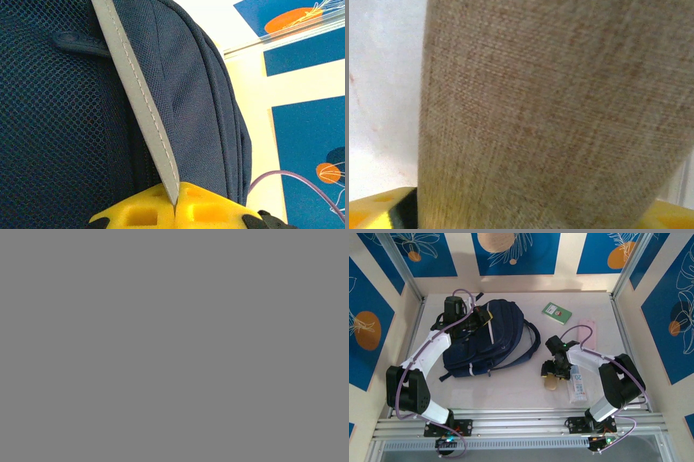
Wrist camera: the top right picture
Operator: How far into the scene is the pouch located at (556, 92), counting from the camera?
Robot: 2.0 inches
Operator: The pouch located at (556, 92) is the target. How far do I shift sideways and vertically to align?
Robot: right by 0.4 inches, up by 2.1 inches
